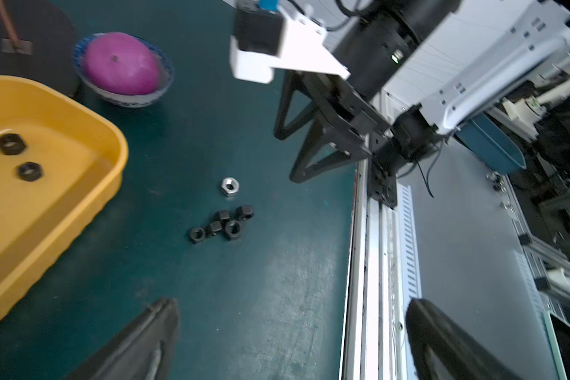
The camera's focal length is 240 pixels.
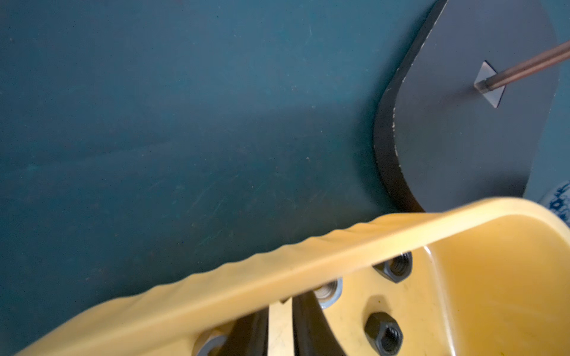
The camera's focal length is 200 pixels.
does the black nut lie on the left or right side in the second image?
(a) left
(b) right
b

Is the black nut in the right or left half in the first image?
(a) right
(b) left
b

